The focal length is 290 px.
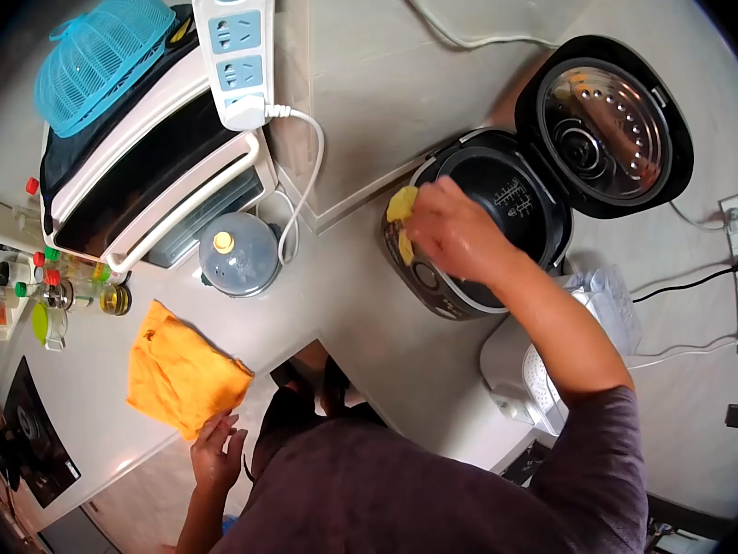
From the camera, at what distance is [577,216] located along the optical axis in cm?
53.9

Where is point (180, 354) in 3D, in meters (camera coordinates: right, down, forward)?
(-0.377, 0.151, 0.462)

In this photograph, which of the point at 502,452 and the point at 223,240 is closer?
the point at 223,240

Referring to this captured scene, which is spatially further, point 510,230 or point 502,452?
point 510,230

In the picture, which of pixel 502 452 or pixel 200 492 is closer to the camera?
pixel 200 492

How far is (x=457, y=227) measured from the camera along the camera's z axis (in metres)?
0.297

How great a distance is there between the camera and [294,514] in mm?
213

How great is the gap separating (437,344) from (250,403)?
3.562ft

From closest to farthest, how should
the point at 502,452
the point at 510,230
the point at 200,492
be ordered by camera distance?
the point at 200,492
the point at 502,452
the point at 510,230

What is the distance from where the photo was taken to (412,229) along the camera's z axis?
36.4cm

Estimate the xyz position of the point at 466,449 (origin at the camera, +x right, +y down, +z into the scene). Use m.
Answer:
(0.237, 0.410, 0.559)

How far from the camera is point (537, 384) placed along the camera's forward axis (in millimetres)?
416

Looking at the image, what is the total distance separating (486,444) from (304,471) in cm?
49.2

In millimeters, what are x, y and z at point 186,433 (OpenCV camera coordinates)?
(-390, 328, 444)

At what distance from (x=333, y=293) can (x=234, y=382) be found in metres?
0.267

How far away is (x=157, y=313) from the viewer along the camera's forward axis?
1.554 feet

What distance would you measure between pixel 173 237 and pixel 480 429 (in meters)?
0.782

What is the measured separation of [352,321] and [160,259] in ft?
1.367

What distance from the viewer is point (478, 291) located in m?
0.386

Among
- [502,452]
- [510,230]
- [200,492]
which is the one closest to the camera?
[200,492]

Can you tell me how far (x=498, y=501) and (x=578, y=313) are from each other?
0.725ft

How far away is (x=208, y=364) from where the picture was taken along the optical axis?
472mm

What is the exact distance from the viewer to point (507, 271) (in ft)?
0.967
